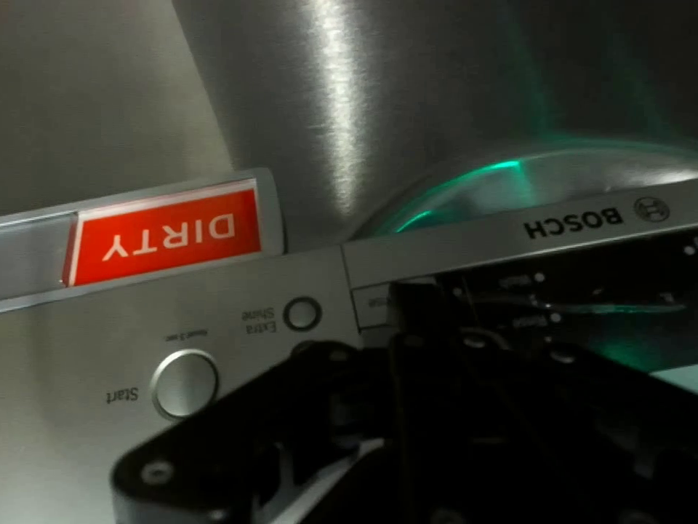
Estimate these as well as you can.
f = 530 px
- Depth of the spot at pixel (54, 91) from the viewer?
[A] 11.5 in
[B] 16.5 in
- A
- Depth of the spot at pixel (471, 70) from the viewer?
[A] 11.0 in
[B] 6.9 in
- A
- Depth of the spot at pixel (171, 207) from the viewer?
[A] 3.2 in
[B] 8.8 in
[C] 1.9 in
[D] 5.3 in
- B
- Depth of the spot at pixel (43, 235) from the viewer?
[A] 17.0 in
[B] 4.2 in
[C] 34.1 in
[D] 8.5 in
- D
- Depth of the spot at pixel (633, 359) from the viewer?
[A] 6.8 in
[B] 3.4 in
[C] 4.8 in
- A
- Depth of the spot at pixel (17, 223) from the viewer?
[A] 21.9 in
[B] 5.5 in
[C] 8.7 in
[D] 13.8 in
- C
